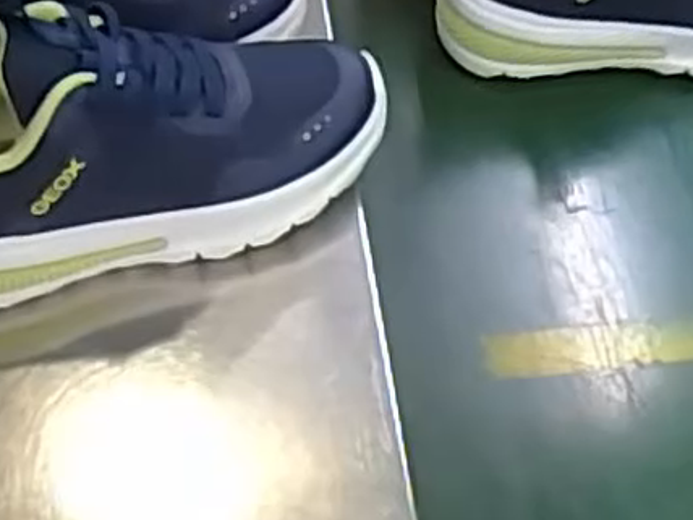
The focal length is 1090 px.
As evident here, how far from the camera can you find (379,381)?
413 millimetres

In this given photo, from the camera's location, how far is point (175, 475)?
1.303ft

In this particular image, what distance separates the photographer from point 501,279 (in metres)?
0.485

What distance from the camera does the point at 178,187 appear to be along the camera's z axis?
423 mm

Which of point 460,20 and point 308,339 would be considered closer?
point 308,339

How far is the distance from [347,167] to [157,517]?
15.7cm

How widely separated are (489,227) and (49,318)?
7.99 inches

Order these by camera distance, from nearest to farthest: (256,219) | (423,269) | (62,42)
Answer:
(62,42)
(256,219)
(423,269)

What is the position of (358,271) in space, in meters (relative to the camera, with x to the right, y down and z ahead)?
(0.005, 0.005, 0.444)

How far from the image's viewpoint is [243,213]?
0.435 metres

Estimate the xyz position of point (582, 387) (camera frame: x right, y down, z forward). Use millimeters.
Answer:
(96, 52, 449)

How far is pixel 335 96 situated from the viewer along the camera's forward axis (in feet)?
1.473

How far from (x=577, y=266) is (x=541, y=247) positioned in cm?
1.9

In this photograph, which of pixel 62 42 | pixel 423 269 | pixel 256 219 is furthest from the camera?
pixel 423 269

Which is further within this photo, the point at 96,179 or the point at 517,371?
the point at 517,371

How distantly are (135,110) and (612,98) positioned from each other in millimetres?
269

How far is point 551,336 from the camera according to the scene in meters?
0.464

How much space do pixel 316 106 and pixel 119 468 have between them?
16.5 centimetres

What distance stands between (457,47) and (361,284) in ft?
0.554

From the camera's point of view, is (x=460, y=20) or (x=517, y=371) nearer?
(x=517, y=371)

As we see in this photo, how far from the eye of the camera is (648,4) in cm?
52.1

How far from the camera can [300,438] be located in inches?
15.83

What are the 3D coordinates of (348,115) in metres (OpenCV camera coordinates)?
(0.001, -0.059, 0.449)
